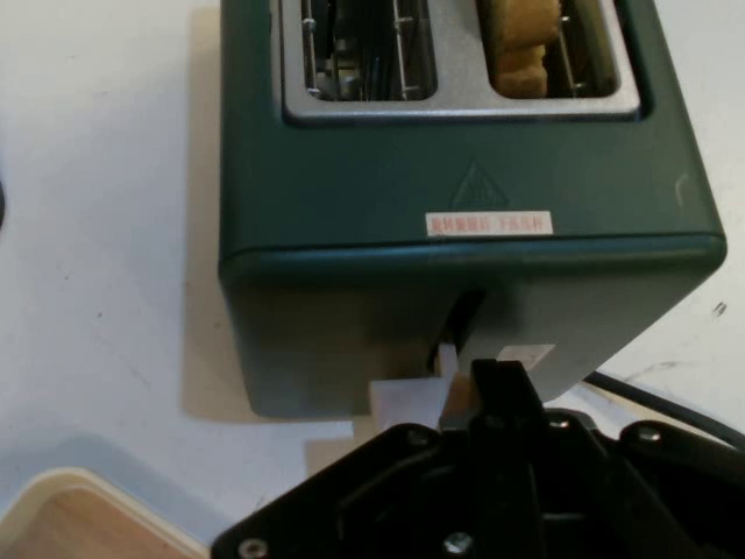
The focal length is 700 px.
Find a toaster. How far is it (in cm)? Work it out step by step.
Location: (466, 232)
Opposite edges: (221, 209), (716, 209)
Span in pixels = 716 - 221 = 495 px
Real span: about 12.3 cm
Depth = focal length * real span / span in pixels = 700 * 12.3 / 495 = 17.4 cm
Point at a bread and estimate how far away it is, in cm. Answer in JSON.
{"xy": [524, 46], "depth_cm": 18.4}
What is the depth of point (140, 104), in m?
0.364
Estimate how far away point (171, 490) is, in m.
0.292
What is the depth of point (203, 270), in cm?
33.1
